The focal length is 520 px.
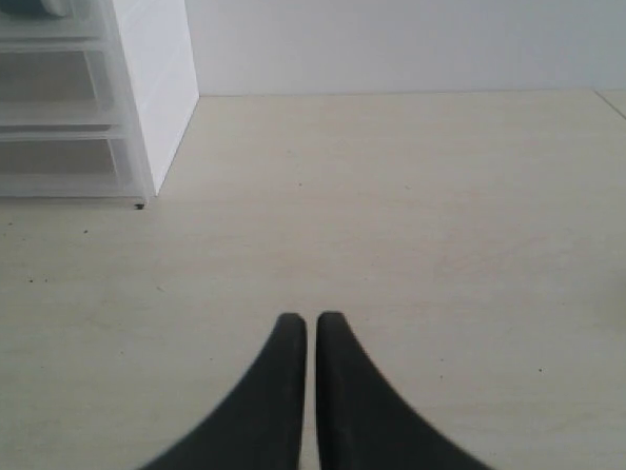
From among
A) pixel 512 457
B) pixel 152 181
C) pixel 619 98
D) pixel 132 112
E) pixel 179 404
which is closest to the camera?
pixel 512 457

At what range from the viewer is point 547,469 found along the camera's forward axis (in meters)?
0.280

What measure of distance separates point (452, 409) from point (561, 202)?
25.5 centimetres

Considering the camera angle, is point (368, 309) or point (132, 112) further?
point (132, 112)

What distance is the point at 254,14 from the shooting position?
1.994 ft

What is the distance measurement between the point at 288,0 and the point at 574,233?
402 mm

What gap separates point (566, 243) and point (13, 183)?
1.599ft

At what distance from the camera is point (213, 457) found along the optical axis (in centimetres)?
6.5

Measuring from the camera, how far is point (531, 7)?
1.969ft

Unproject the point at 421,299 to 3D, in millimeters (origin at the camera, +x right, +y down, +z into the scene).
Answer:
(78, 47, 378)

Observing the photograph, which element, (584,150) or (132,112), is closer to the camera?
(132,112)

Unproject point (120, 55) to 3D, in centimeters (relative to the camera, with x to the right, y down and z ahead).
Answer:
(-15.0, -14.1, 40.4)

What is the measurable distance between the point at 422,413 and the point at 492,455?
42 millimetres

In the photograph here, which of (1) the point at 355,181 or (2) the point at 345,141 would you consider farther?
(2) the point at 345,141

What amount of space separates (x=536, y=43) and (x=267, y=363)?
657mm

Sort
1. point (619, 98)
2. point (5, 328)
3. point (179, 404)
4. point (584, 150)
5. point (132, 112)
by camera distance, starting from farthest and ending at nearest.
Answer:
point (619, 98) > point (584, 150) > point (132, 112) > point (5, 328) > point (179, 404)

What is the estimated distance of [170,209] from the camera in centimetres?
47.5

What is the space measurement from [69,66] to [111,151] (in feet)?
0.250

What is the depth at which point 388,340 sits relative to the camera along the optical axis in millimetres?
349

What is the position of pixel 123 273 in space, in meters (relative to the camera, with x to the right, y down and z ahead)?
(-0.146, 0.029, 0.407)

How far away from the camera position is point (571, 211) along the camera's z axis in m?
0.462

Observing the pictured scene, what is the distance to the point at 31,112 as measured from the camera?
43.6cm

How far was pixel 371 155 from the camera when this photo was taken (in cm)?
54.9
